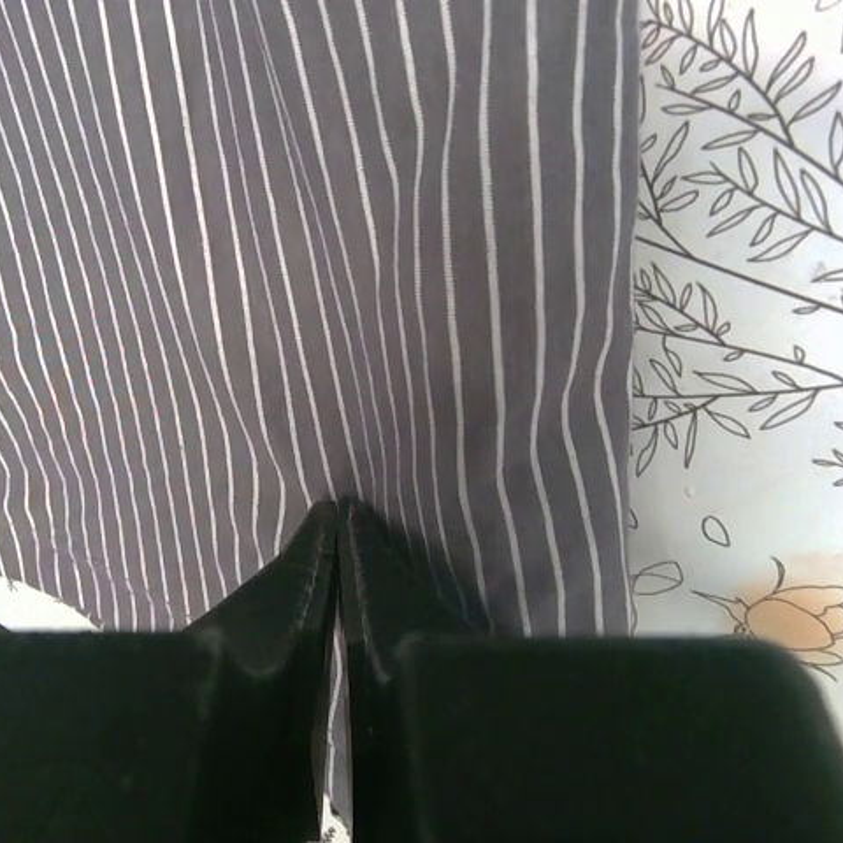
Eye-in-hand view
Operator: Measured only along the gripper's pointing direction, how far away from the fingertips is the striped fabric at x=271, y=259?
Robot: Roughly 1.5 in.
Operator: Lateral shift needed to align the end effector with the striped fabric?
Robot: 0.6 in to the left.
